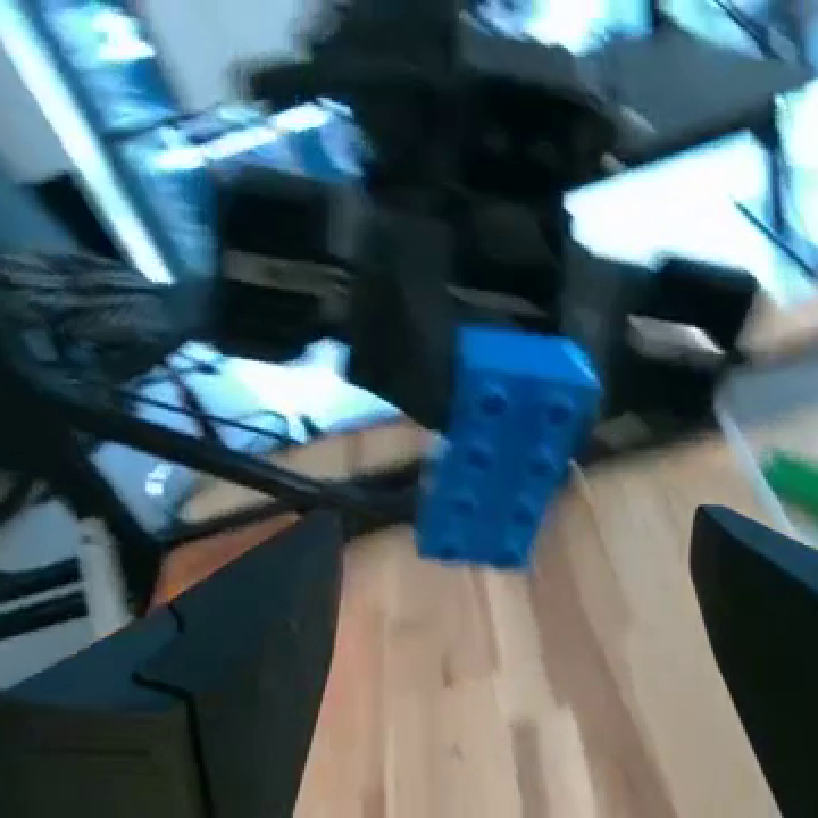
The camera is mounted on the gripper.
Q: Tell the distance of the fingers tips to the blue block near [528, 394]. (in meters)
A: 0.069
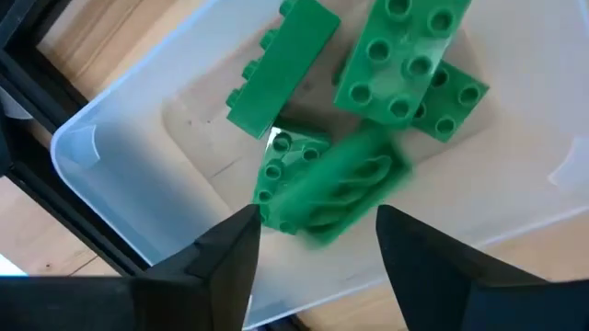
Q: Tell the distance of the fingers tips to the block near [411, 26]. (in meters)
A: 0.076
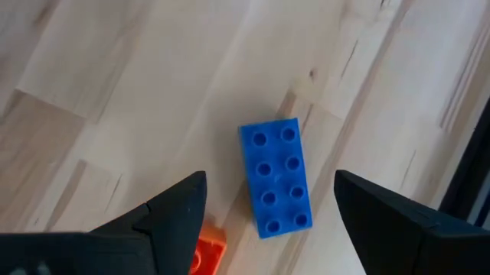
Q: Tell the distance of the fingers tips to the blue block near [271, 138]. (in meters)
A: 0.035
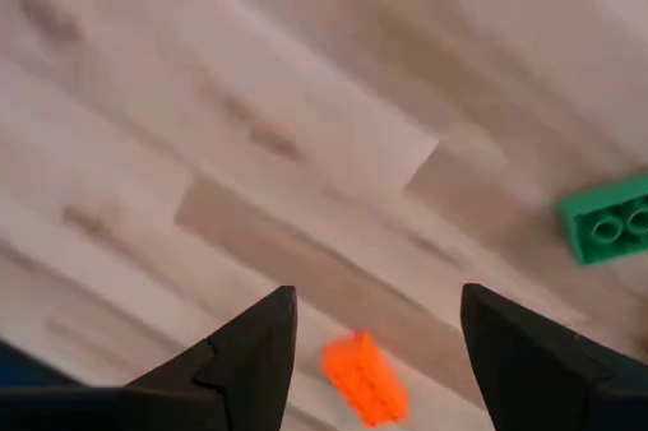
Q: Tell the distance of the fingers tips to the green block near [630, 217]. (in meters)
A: 0.162
